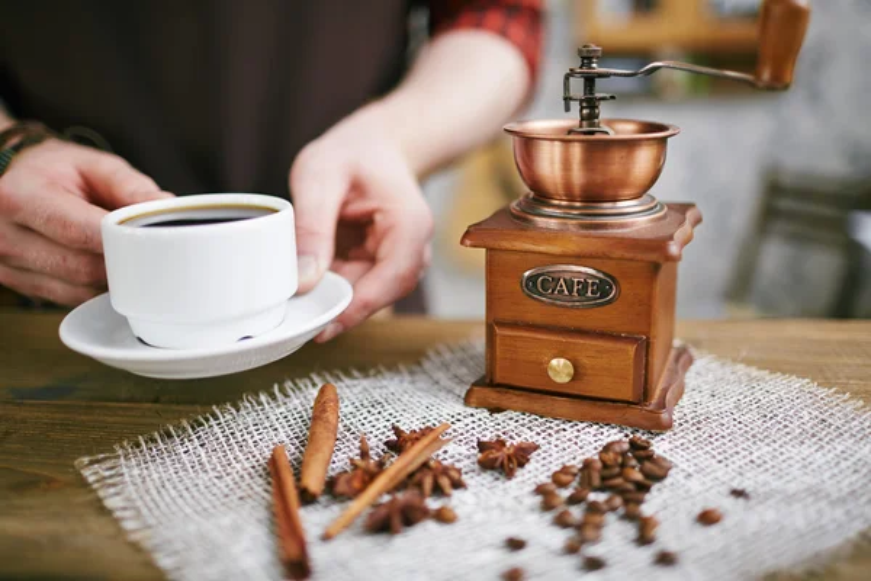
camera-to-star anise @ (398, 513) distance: 21 in
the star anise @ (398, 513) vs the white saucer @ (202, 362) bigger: the white saucer
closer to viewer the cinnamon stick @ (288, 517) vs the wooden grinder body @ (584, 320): the cinnamon stick
